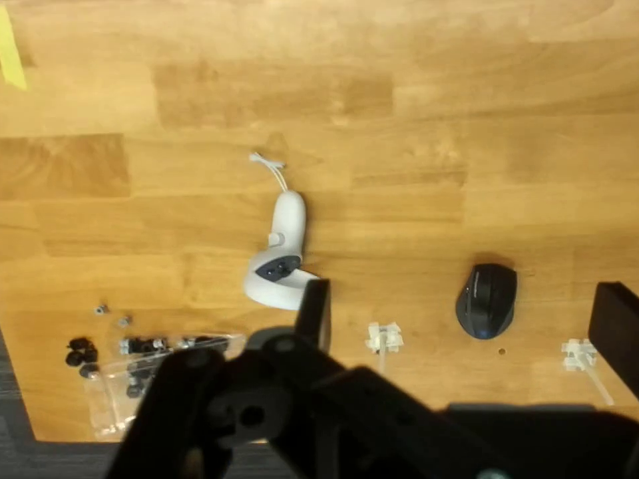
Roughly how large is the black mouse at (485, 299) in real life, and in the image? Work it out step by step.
Physical size ≈ 9.5 cm
Endpoints: (480, 339), (491, 264)
Apparent size = sqrt((491 - 480)^2 + (339 - 264)^2) = 76 px
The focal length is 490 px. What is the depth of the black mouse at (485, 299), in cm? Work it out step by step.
Depth = focal length * physical size / apparent size = 490 * 9.5 / 76 = 61.2 cm
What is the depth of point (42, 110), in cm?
58.1
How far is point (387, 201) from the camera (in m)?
0.59
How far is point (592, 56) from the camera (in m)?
0.52
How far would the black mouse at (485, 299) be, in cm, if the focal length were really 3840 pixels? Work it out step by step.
Depth = focal length * physical size / apparent size = 3840 * 9.5 / 76 = 480.0 cm
